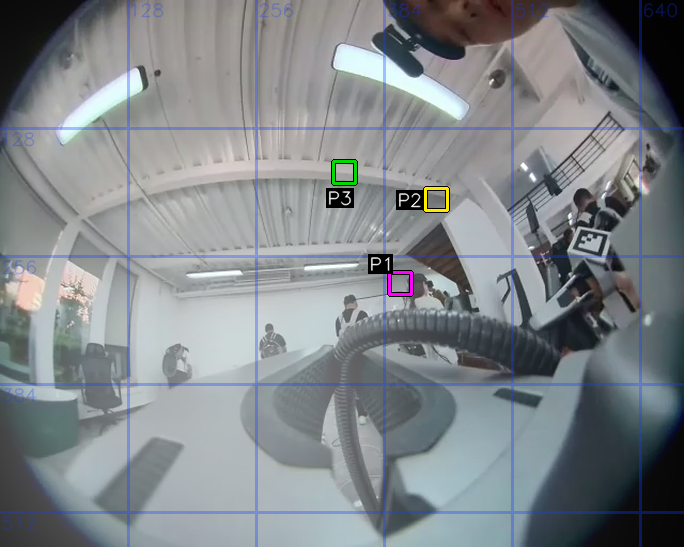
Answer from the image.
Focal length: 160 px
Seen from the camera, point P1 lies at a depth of 510 cm.
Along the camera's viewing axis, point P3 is 158 cm out.
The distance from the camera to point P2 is 243 cm.
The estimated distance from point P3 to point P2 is 182 cm.
